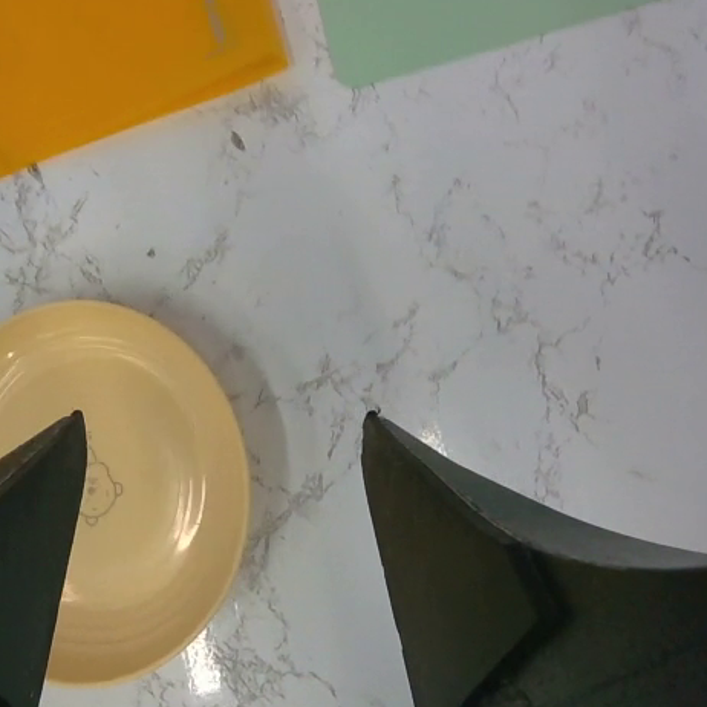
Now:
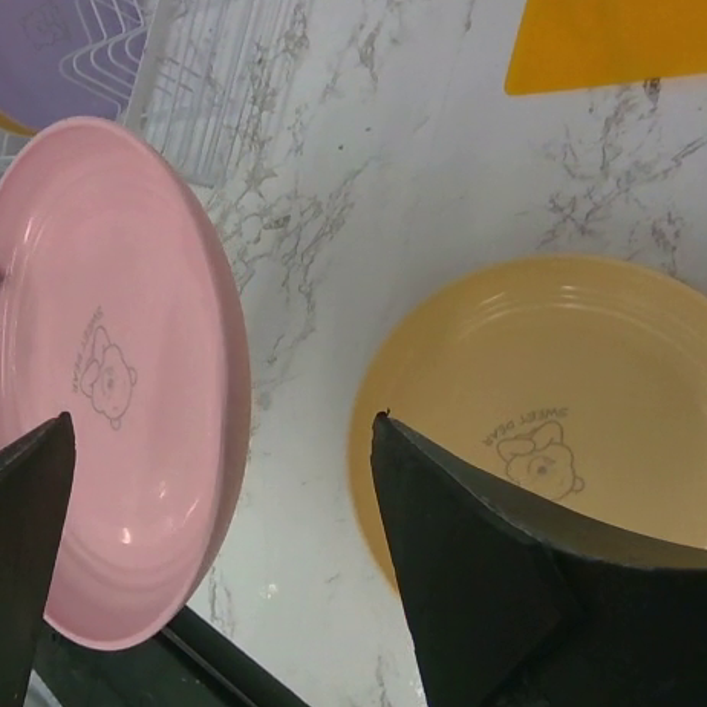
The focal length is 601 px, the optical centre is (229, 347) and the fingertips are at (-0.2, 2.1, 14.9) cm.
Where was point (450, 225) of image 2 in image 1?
out of view
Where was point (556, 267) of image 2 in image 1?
[30, 320]
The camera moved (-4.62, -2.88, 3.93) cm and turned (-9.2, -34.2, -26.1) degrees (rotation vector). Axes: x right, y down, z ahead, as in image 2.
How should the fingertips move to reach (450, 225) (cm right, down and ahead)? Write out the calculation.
Same point in image 1: out of view, so can't triangulate
Depth by eye ≈ 35.6 cm
Right of the camera = (x − centre x) × depth / focal length = (450 − 229) × 35.6 / 601 = 13.1 cm
Down from the camera = (y − centre y) × depth / focal length = (225 − 347) × 35.6 / 601 = -7.2 cm
From the fingertips = (right, down, depth) − fingertips = (13.1, -7.2, 35.6) − (-0.2, 2.1, 14.9) = (13.3, -9.3, 20.7) cm
Is that point where the fingertips would close? no
